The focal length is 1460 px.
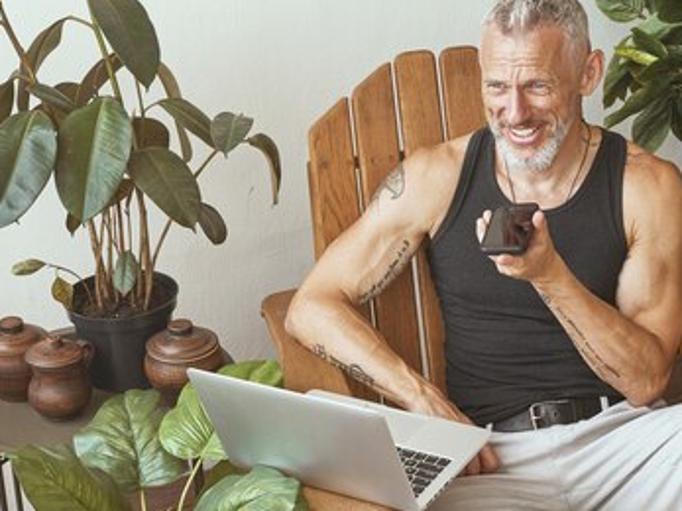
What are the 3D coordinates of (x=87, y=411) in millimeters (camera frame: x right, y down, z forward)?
(-452, 279, 2630)

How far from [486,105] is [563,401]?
0.54 meters

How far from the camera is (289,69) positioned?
121 inches

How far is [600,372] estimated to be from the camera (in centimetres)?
253

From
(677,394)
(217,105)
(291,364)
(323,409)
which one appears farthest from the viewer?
(677,394)

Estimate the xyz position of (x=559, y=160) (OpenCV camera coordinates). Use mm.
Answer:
(393, -172, 2621)

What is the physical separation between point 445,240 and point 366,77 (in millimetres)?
428

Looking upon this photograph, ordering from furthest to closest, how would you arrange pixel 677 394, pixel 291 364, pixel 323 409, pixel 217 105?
pixel 677 394 > pixel 217 105 > pixel 291 364 > pixel 323 409

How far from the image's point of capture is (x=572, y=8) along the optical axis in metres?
2.50

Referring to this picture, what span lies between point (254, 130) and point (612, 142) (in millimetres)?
799

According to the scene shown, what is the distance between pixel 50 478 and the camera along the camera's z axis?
207 cm

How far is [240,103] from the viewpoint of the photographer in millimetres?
3043

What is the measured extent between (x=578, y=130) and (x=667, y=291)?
1.09ft

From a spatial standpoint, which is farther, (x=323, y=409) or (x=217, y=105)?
(x=217, y=105)

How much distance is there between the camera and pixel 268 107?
306 cm

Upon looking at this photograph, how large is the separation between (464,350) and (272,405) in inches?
26.7

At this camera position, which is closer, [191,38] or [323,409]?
[323,409]

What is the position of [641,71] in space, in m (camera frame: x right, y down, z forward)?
(0.62, -0.38, 2.97)

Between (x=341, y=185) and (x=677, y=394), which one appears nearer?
(x=341, y=185)

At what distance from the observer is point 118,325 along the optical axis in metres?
2.64

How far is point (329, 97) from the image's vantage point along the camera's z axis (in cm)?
311

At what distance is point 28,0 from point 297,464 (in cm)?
116

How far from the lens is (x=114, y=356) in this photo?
266 cm
